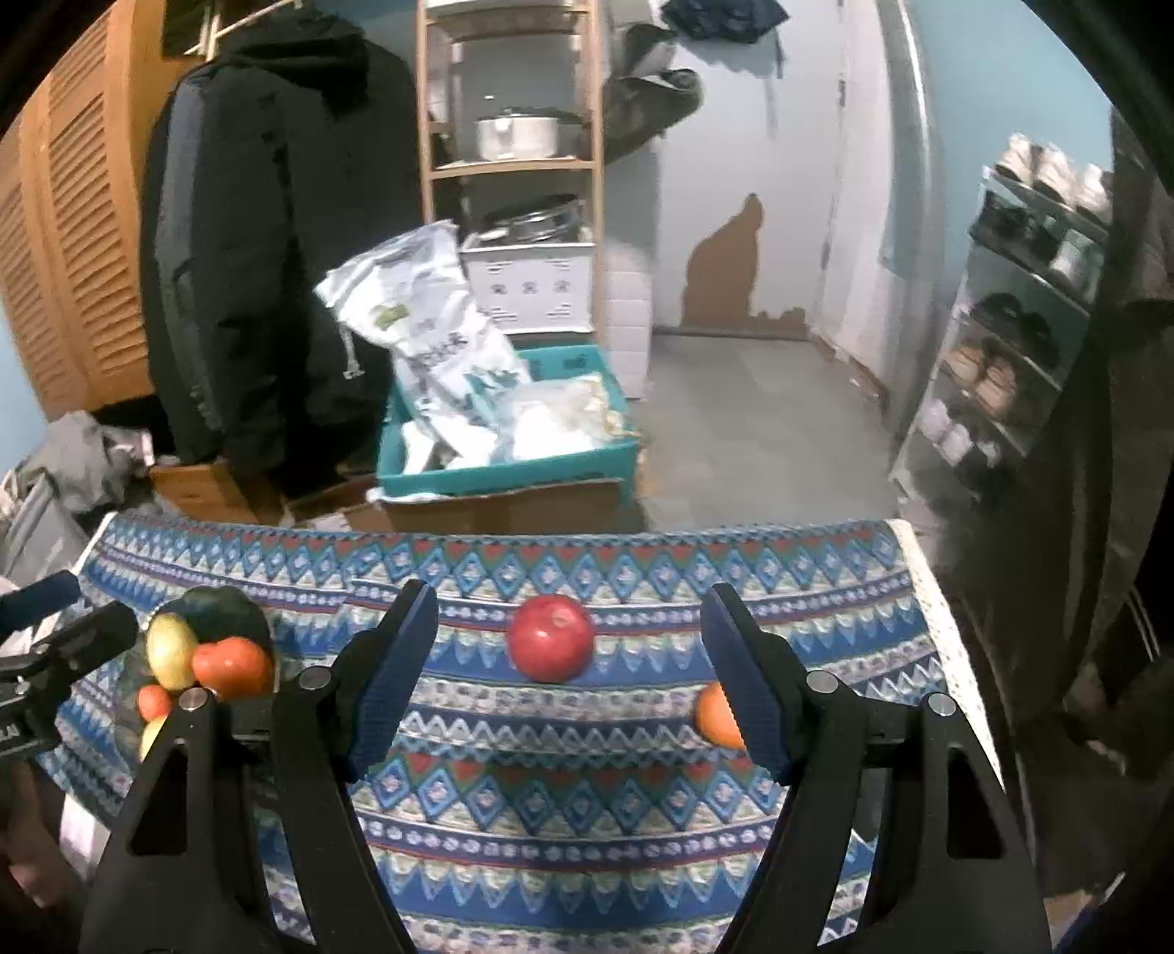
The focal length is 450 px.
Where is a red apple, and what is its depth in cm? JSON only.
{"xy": [548, 637], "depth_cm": 31.9}
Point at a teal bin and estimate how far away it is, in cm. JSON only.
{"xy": [613, 461], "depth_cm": 59.4}
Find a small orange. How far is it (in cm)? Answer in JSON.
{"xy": [715, 720], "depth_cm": 28.5}
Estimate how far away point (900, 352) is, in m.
1.087
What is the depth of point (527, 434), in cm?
61.1
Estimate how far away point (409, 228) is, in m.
0.646
